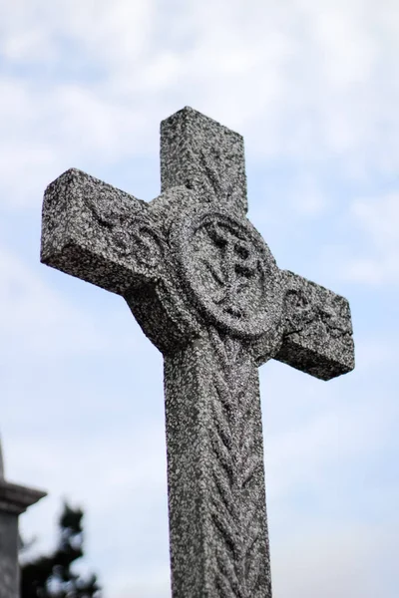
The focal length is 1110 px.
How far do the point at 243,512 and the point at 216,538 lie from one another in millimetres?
295

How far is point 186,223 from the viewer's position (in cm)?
541

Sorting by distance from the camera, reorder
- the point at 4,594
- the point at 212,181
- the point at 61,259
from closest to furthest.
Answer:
the point at 4,594
the point at 61,259
the point at 212,181

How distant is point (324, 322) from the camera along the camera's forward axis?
6.34 metres

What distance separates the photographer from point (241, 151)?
20.4 feet

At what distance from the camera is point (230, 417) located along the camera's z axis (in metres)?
5.20

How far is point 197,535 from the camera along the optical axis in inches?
189

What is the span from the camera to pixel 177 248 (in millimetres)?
5312

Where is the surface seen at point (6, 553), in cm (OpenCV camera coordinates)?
(-64, 84, 366)

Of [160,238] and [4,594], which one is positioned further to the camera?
[160,238]

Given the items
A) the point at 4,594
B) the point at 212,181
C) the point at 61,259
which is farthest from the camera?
the point at 212,181

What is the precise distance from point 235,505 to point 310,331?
145cm

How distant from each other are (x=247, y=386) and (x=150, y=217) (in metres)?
0.95

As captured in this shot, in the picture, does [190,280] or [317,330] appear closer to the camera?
[190,280]

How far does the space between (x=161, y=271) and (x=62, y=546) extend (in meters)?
6.08

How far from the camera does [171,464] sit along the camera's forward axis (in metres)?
5.05

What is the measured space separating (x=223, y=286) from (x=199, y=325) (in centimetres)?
32

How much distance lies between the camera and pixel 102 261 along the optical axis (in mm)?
4992

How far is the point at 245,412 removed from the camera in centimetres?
532

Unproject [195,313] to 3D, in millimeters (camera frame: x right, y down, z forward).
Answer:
(-21, 69, 5246)

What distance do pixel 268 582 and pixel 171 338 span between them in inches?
47.8

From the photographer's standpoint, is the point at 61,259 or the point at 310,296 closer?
the point at 61,259

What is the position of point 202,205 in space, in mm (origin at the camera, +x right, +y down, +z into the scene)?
(18, -471, 5582)
